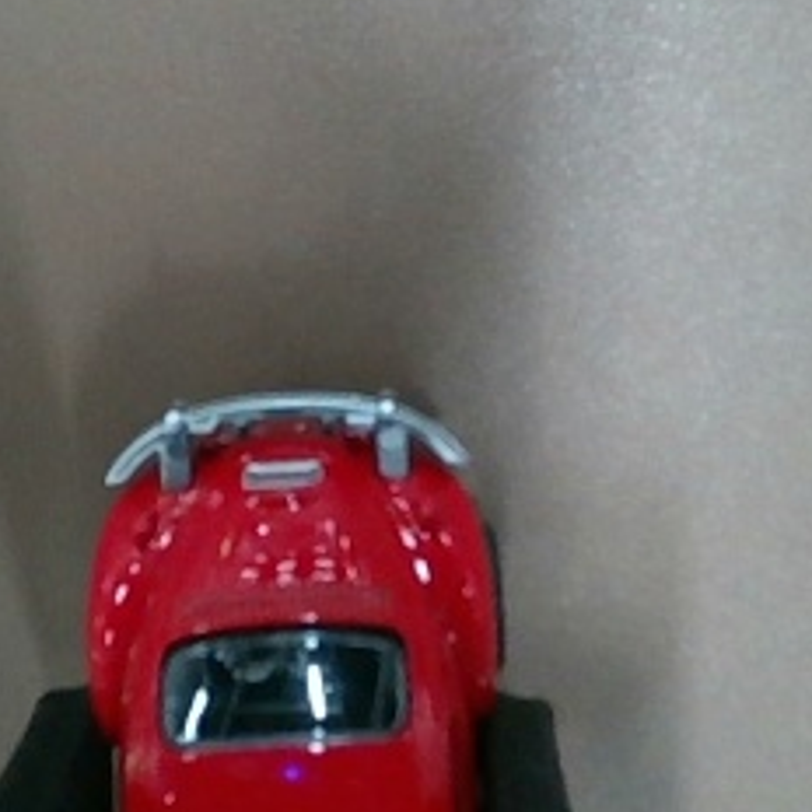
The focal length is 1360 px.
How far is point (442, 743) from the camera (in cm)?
12.4
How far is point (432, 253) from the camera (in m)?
0.151
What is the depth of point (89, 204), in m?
0.150
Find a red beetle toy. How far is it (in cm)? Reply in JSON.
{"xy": [292, 806], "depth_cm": 11.9}
